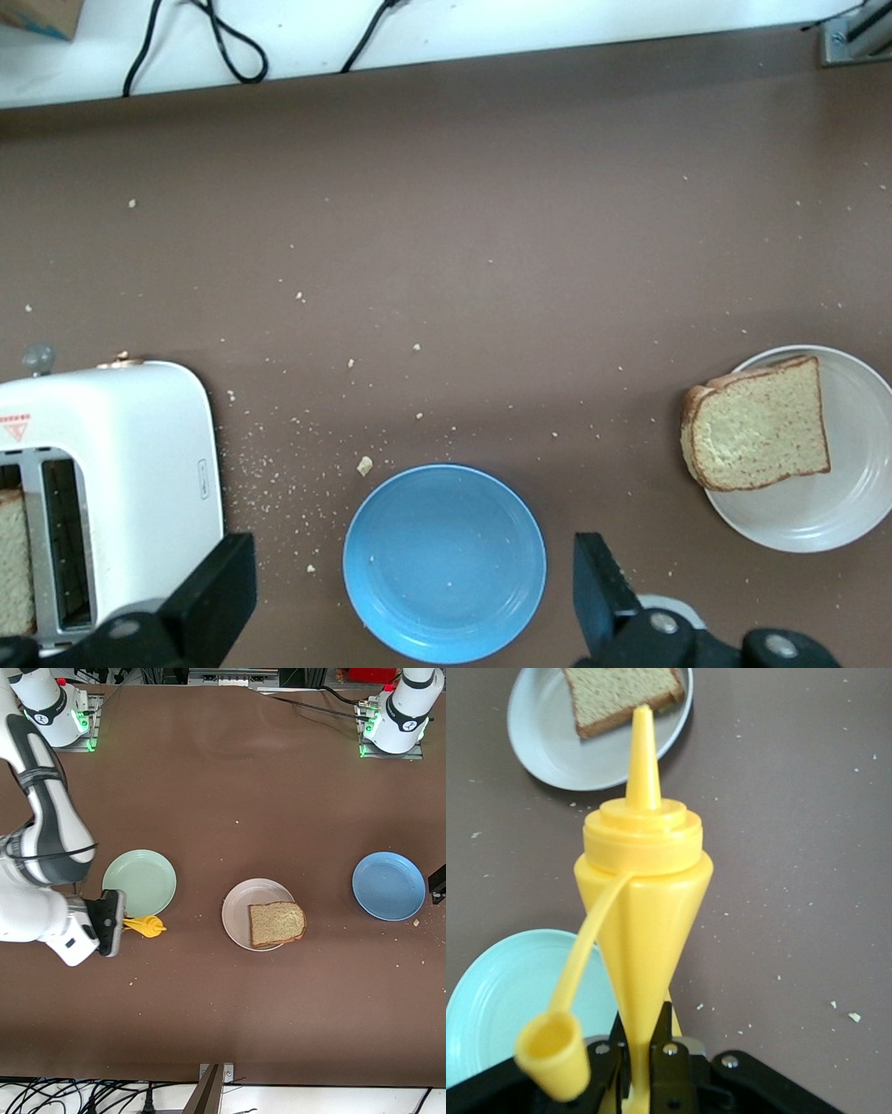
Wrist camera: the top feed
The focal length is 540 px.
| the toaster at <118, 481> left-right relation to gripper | left |
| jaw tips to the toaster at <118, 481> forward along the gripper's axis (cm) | 22.7 |
